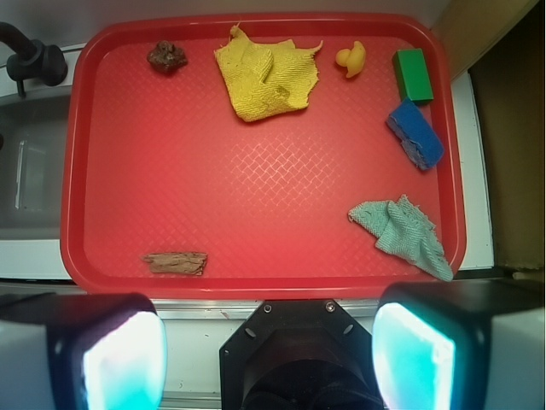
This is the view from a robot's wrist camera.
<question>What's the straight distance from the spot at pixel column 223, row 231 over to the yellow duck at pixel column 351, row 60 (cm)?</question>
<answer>23 centimeters</answer>
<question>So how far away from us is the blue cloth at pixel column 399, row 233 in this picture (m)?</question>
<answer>0.28 meters</answer>
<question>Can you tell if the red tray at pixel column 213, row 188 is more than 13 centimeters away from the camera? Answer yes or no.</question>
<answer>yes</answer>
